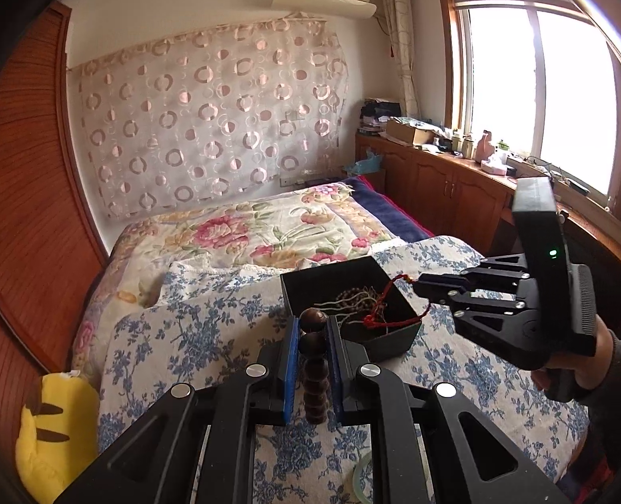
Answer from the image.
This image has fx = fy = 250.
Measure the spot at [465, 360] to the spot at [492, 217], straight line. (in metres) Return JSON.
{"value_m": 1.24}
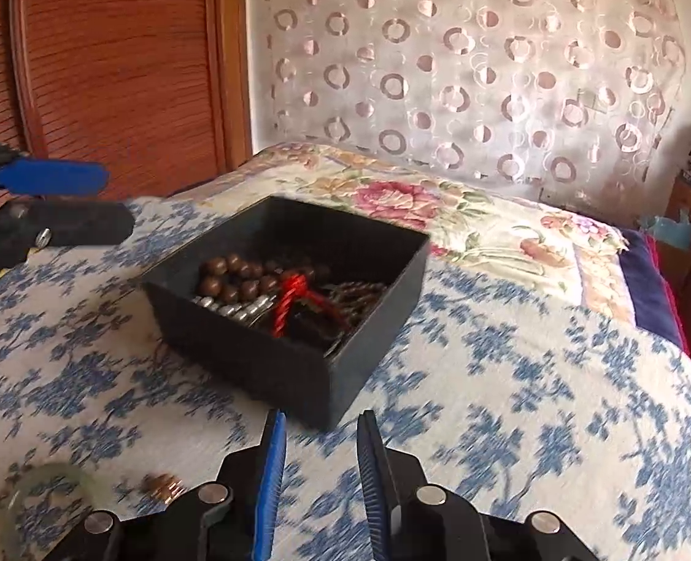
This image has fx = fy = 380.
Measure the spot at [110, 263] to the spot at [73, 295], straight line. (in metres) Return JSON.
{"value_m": 0.05}
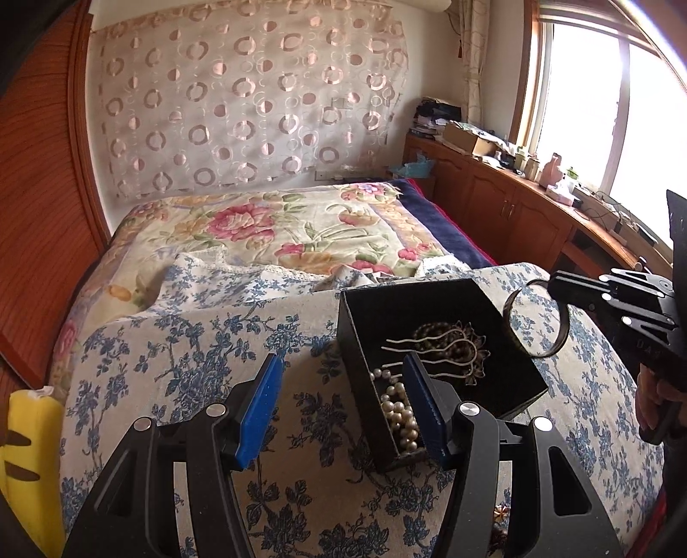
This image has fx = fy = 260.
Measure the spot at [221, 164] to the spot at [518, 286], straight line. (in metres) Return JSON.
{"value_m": 1.91}
